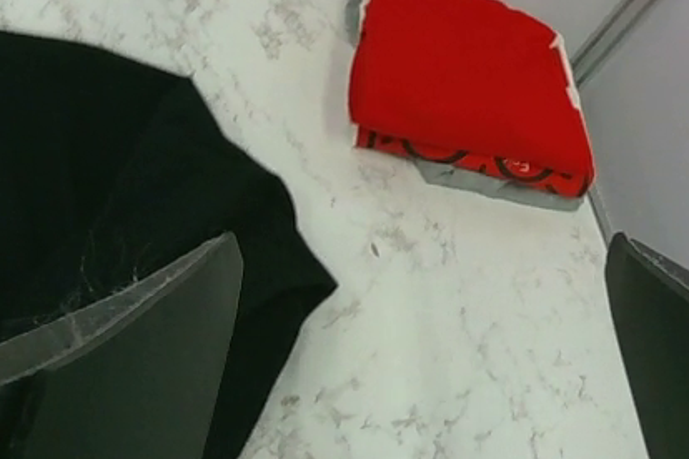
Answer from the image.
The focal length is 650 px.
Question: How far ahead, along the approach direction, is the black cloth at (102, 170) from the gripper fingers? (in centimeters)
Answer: 20.6 centimeters

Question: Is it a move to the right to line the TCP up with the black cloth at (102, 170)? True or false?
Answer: false

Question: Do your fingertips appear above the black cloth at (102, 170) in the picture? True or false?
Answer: false

